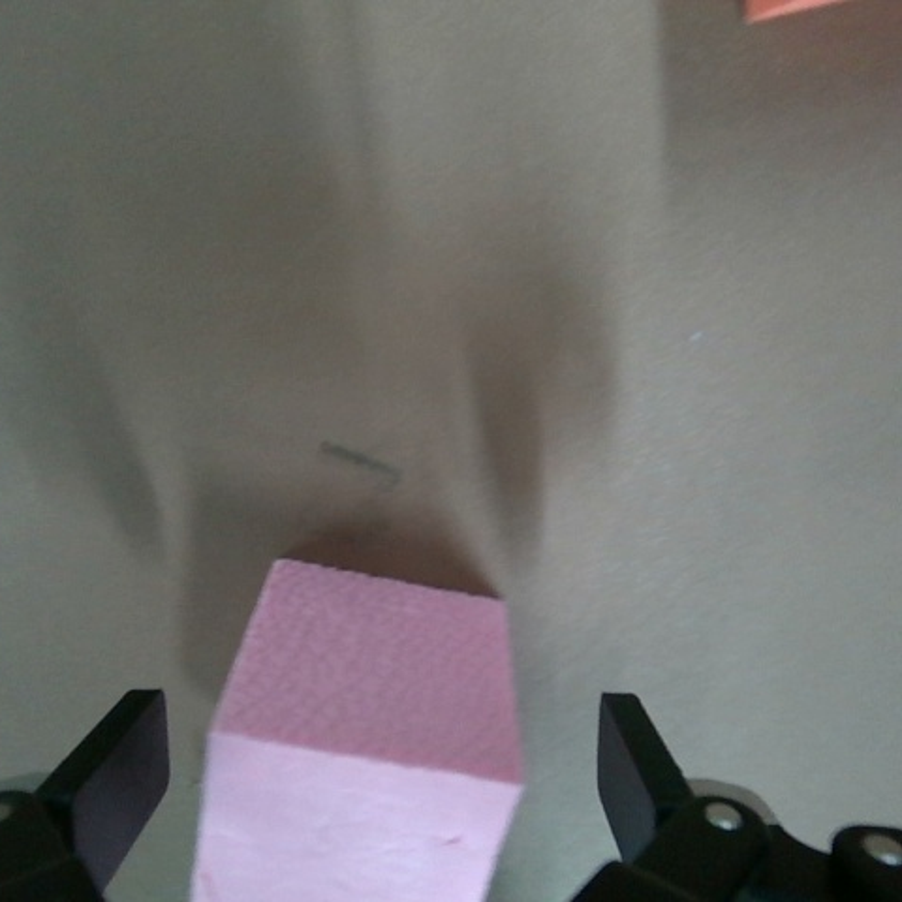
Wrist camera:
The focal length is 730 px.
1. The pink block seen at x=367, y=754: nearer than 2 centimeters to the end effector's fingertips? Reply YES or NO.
NO.
